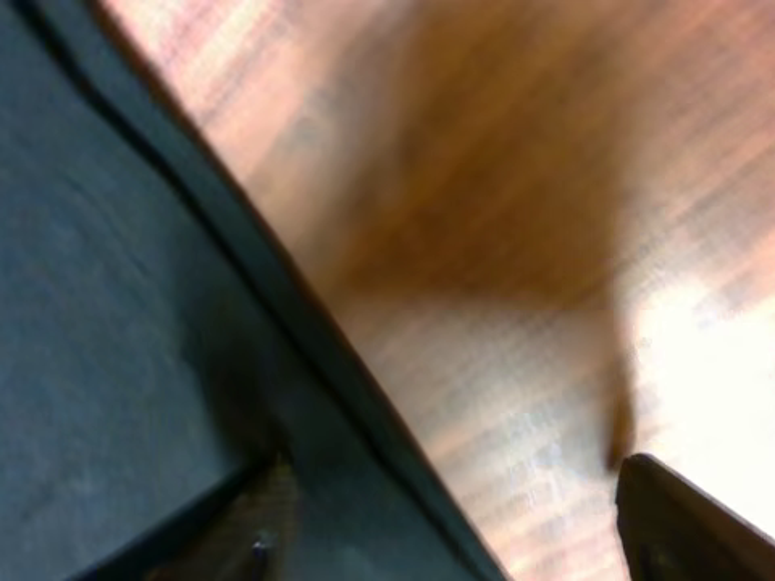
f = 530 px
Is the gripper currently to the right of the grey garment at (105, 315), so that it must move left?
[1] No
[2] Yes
[2] Yes
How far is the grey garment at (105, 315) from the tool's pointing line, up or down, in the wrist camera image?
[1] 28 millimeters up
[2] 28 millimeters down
[1] 28 millimeters up
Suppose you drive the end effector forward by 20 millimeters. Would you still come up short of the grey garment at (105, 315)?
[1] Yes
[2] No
[2] No
